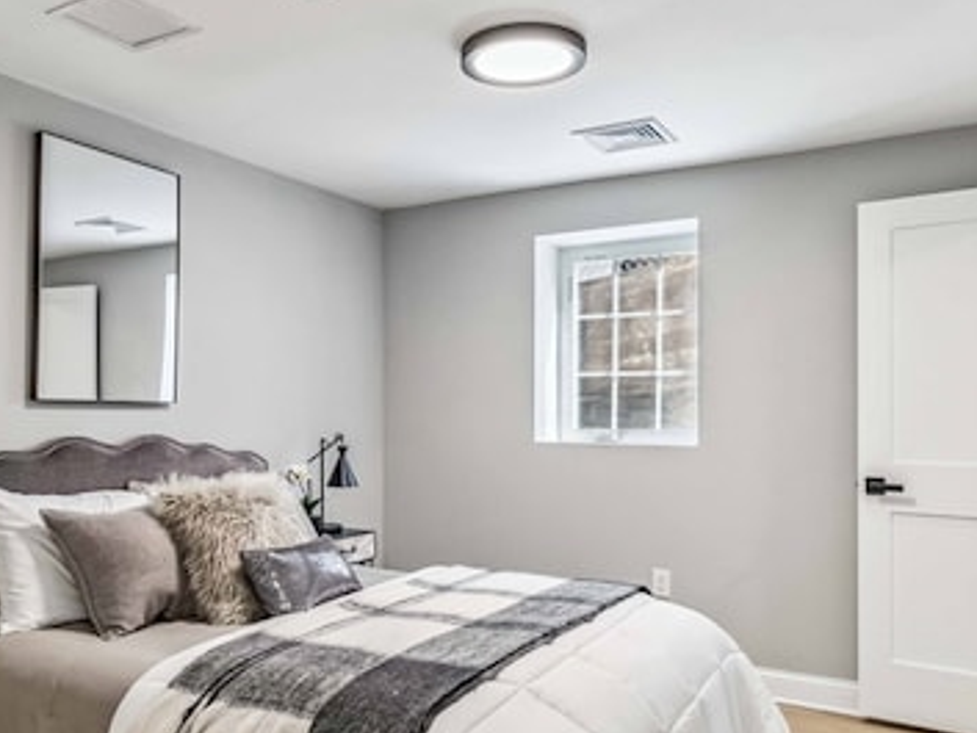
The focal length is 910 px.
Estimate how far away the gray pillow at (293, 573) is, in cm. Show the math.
Endpoints: (248, 586), (353, 565)
Actual size ≈ 33.2 cm
Size in the image = sqrt((353 - 248)^2 + (586 - 565)^2) = 107 px
Distance = focal length * actual size / size in the image = 910 * 33.2 / 107 = 282.4 cm
